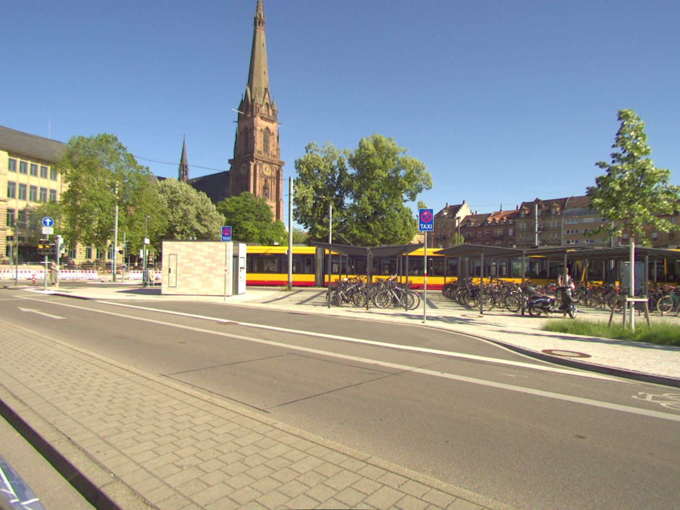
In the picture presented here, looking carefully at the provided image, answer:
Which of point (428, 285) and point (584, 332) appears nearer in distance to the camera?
point (584, 332)

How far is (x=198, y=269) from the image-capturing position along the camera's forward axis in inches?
861

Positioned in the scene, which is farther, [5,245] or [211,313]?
[5,245]

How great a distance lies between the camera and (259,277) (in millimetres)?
33261

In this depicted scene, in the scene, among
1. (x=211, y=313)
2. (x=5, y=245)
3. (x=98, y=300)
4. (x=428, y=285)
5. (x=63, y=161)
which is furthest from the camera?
(x=5, y=245)

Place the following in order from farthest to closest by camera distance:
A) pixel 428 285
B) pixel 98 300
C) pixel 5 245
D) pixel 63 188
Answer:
pixel 63 188 → pixel 5 245 → pixel 428 285 → pixel 98 300

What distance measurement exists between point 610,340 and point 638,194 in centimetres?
386

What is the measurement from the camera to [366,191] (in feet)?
194

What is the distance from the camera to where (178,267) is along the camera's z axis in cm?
2194

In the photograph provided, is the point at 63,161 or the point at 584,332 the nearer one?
the point at 584,332

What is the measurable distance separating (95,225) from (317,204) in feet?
101

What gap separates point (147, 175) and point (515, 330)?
66.3m

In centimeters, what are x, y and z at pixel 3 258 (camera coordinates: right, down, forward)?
(-5311, 56, 6593)

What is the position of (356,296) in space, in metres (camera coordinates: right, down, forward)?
(0.63, 1.61, 16.85)

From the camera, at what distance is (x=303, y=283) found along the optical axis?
1298 inches

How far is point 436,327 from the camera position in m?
11.0

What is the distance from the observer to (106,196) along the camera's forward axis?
197 feet

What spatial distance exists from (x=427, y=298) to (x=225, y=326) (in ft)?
45.8

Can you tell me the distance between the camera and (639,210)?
1030 cm

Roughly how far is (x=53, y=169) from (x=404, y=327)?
6882cm

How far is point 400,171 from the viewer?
202 feet

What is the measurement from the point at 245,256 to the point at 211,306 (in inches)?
305

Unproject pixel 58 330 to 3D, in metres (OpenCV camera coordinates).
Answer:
(-6.44, 1.67, 9.55)
